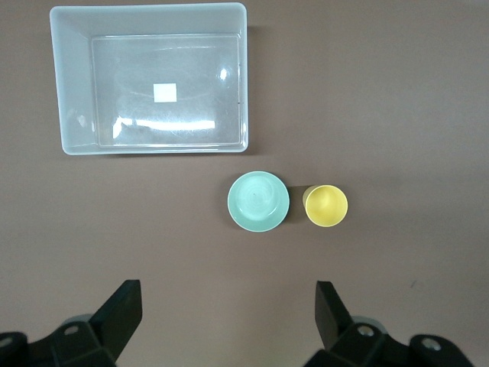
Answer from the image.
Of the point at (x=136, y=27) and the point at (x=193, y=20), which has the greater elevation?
point at (x=193, y=20)

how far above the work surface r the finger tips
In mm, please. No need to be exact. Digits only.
455

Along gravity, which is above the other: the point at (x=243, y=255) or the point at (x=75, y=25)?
point at (x=75, y=25)

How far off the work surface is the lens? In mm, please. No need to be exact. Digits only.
609

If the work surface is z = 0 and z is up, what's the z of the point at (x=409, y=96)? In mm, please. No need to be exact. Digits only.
0

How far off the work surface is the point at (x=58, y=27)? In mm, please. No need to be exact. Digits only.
85

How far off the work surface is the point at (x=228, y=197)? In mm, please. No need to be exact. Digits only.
21

